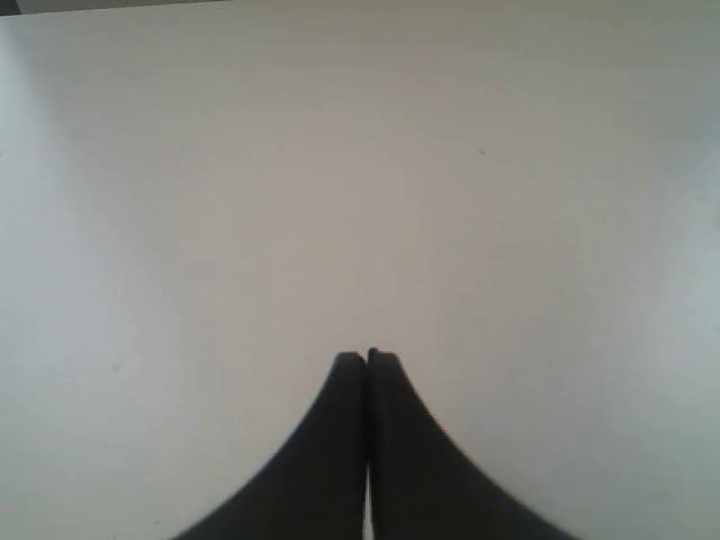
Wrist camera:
Checking the surface at <210, 223> against the surface at <36, 345>, the one with less depth is the surface at <36, 345>.
Taking depth into account, the surface at <677, 124> and the surface at <582, 23> are 8.5 in apart.
Between the surface at <324, 428> and the surface at <582, 23>, the lens is nearest to the surface at <324, 428>.
The surface at <667, 72> lies at roughly 19.1 in from the camera.
The range offset of the surface at <677, 124> beyond the surface at <379, 444> is 13.2 in.
